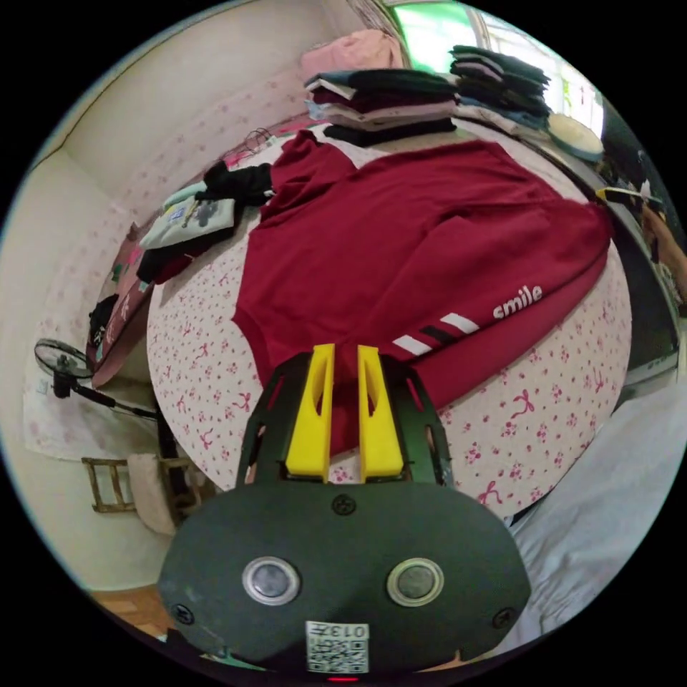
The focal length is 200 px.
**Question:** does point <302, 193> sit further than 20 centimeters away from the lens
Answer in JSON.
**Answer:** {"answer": true}

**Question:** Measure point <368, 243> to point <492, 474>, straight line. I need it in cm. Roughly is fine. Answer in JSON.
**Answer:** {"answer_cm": 34}

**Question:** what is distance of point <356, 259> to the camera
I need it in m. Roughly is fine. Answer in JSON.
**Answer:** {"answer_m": 0.27}

